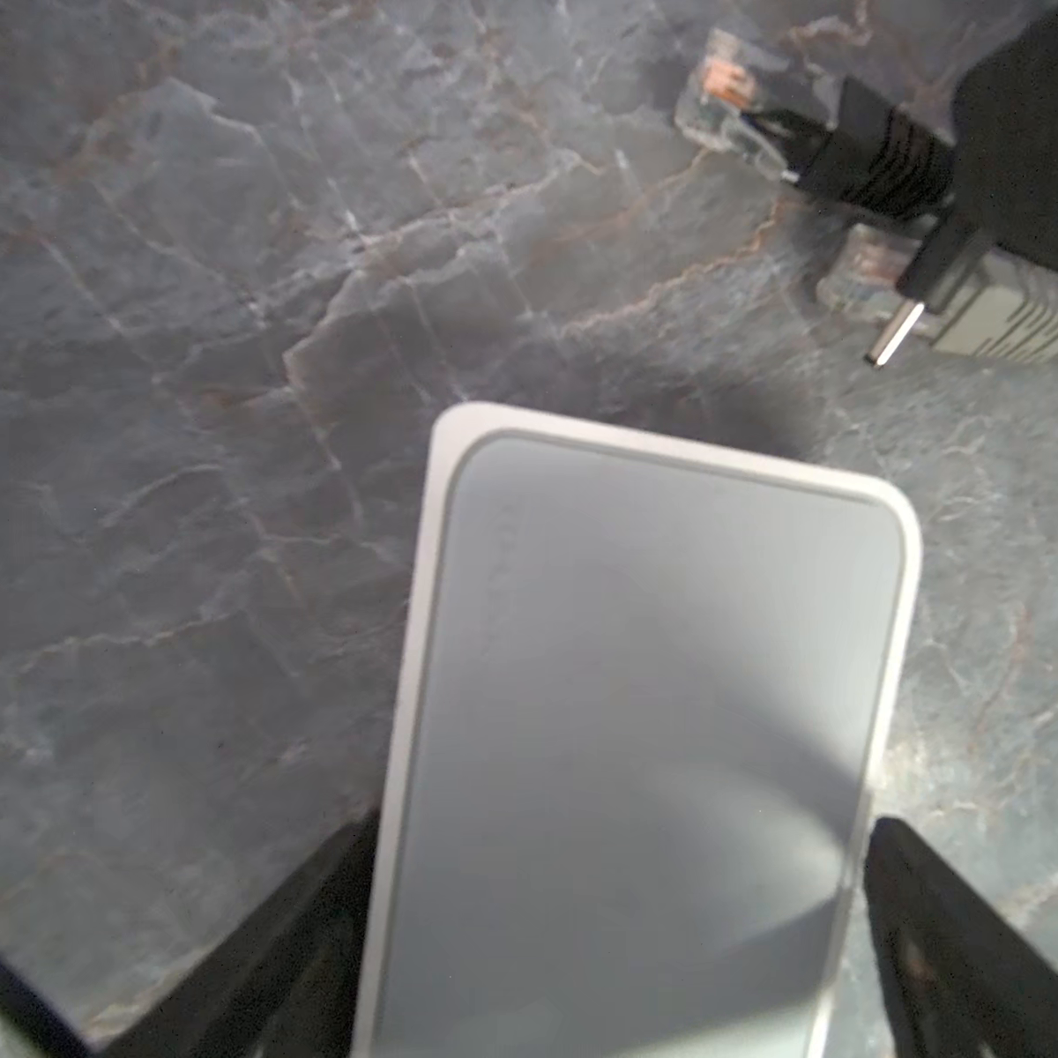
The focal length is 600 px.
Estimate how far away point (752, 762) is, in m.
0.084
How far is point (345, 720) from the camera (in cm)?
9.7
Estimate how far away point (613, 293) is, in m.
0.097
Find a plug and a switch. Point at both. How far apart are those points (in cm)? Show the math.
Plug: at (837, 152), depth ≈ 9.0 cm
Switch: at (643, 685), depth ≈ 8.0 cm
Offset in the image plane ≈ 7.8 cm
Depth offset = 9.0 - 8.0 = 1.0 cm
Straight-line distance = √(offset in the image plane² + depth offset²) = √(7.8² + 1.0²) = 7.9 cm
